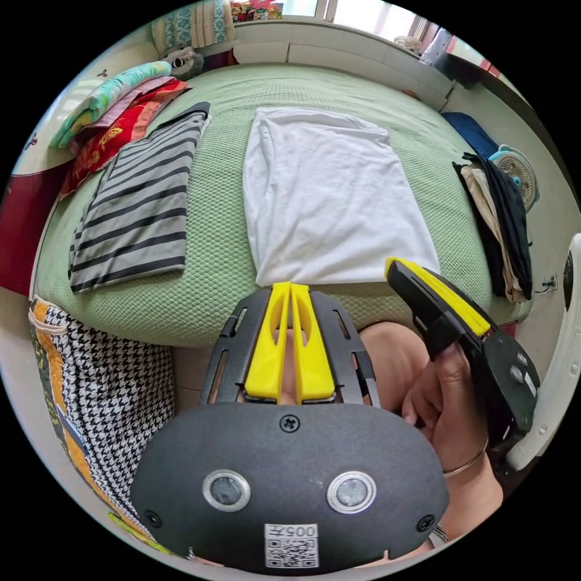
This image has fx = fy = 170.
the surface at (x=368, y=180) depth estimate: 24 cm
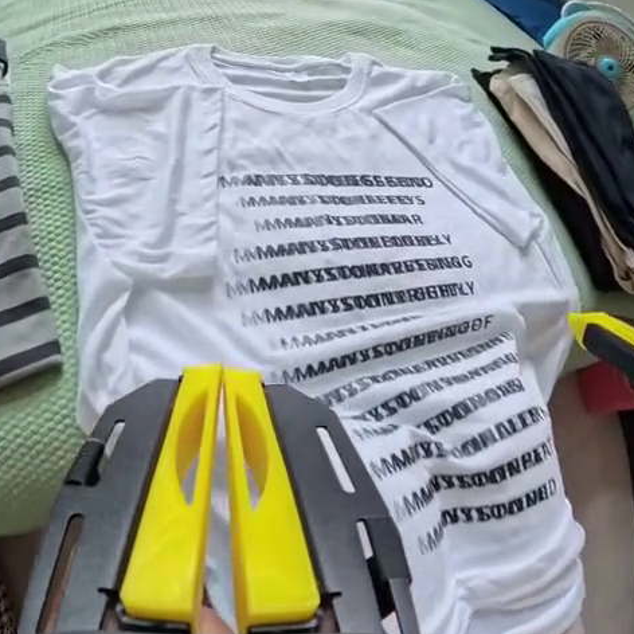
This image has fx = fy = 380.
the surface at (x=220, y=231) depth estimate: 30 cm
